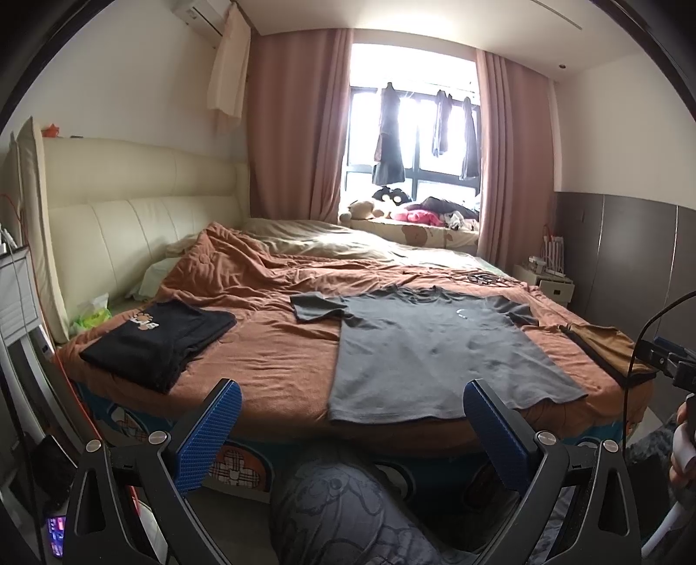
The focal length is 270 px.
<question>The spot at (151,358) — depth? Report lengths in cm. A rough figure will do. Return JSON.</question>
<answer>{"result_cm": 41}</answer>
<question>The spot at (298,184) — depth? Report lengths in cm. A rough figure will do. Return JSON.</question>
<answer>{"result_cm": 182}</answer>
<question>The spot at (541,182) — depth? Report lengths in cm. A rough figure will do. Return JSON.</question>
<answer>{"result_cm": 170}</answer>
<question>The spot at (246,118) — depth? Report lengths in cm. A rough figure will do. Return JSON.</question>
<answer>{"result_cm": 167}</answer>
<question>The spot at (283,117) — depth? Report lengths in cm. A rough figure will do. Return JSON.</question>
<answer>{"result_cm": 167}</answer>
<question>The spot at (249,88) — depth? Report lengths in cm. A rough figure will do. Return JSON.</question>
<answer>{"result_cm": 158}</answer>
